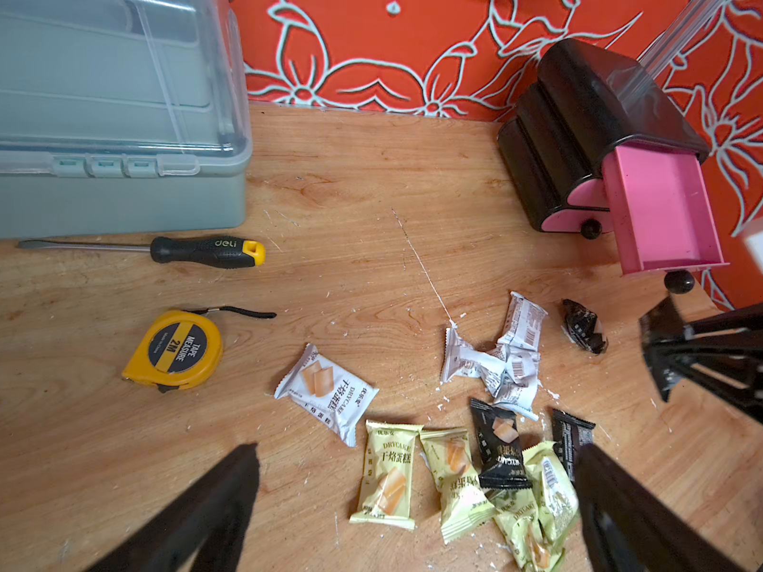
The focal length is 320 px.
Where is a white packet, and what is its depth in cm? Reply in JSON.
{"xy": [323, 388], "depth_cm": 29.4}
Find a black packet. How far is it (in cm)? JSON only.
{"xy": [501, 455], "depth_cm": 30.4}
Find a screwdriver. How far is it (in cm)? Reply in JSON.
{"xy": [215, 251], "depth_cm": 31.5}
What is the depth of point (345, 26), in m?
0.44
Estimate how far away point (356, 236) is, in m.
0.40
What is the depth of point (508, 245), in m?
0.48
